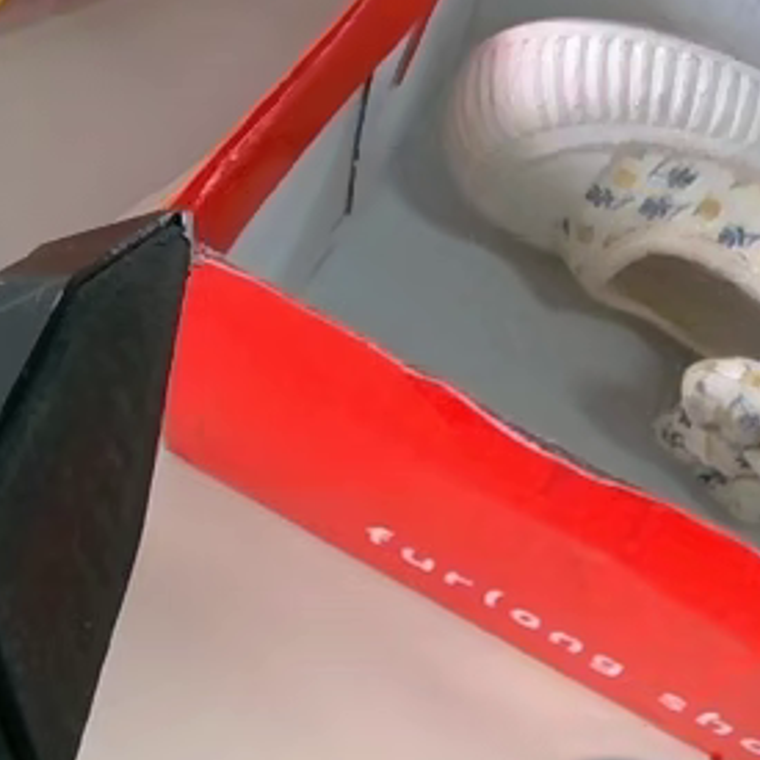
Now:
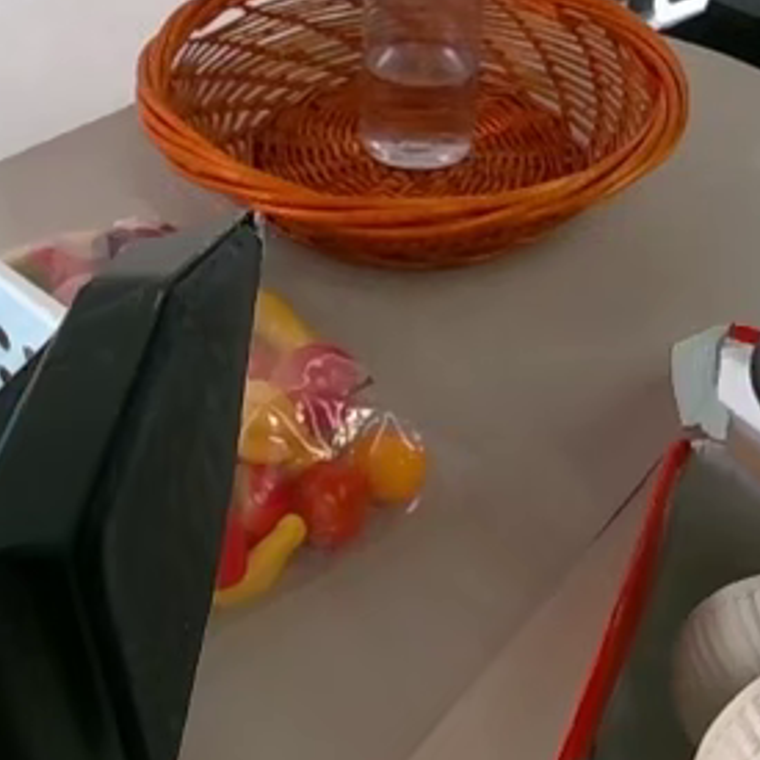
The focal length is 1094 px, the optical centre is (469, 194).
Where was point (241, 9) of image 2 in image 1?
out of view
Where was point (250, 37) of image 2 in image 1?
out of view
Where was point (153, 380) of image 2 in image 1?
on the gripper
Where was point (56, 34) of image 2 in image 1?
out of view
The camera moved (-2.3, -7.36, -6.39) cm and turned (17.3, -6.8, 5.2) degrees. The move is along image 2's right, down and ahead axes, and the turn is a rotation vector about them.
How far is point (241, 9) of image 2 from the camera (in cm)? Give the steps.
Same point in image 1: out of view, so can't triangulate
Depth by eye ~ 55.1 cm
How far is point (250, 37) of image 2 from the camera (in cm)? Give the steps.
Same point in image 1: out of view, so can't triangulate
Depth by eye ~ 55.2 cm
